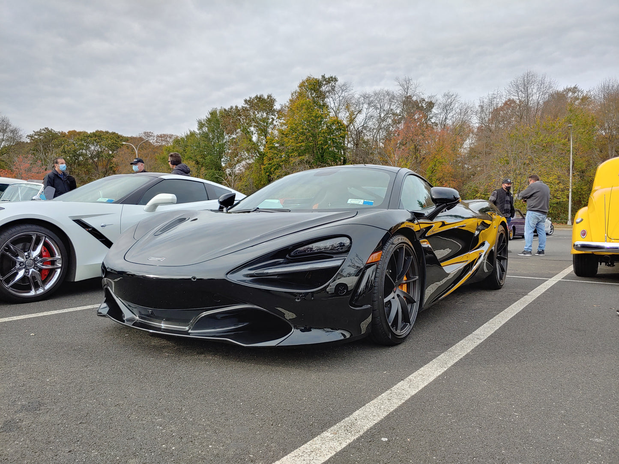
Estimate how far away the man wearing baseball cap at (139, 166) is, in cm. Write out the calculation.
Edges: (136, 157), (143, 172)
True size ≈ 30.5 cm
Size in pixels = √((143 − 136)² + (172 − 157)²) = 17 px
Focal length ≈ 440 px
Depth = focal length × true size ÷ size in pixels = 440 × 30.5 ÷ 17 = 789.4 cm
